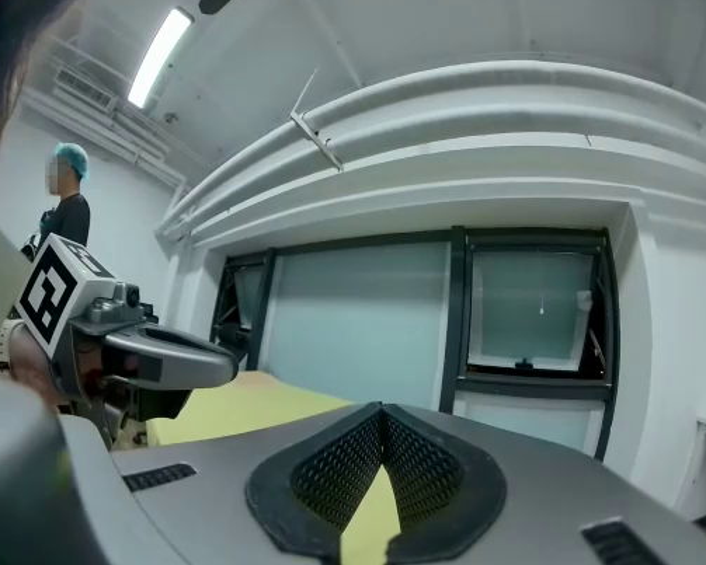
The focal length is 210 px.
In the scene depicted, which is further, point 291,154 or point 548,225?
point 291,154

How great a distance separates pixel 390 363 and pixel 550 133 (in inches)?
58.40

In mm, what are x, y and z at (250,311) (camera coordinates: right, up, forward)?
(-1111, -305, 2205)

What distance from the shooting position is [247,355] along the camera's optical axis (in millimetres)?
1697

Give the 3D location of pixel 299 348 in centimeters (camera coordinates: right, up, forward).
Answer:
(-41.6, -50.0, 157.5)

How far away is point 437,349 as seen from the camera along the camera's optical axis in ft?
3.62

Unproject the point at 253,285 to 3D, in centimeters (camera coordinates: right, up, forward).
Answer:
(-104.0, -2.1, 215.0)

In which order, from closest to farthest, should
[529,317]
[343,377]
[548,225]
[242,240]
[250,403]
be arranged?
[250,403] → [548,225] → [529,317] → [343,377] → [242,240]

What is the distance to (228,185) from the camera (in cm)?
147.8

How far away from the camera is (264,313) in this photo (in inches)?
71.19

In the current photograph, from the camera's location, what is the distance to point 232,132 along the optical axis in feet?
6.63

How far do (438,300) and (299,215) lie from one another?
1.10m

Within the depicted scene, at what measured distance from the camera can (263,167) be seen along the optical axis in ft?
4.19

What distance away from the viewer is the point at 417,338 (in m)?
1.18

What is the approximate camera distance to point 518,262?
1.04 m

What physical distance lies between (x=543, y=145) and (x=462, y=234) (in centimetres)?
62.6

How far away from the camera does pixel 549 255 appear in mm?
932

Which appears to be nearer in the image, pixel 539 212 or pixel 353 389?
pixel 539 212

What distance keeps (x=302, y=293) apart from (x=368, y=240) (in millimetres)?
677

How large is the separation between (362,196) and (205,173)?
9.318ft

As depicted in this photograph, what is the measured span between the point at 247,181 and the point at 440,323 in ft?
5.10

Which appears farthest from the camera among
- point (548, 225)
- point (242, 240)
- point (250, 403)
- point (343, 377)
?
point (242, 240)
